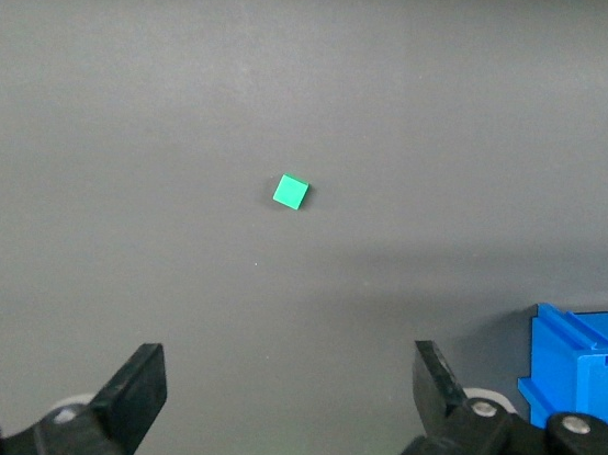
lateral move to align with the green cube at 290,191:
2.6 centimetres to the left
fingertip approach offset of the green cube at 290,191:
40.5 centimetres
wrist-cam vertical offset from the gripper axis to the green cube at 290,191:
5.1 centimetres up
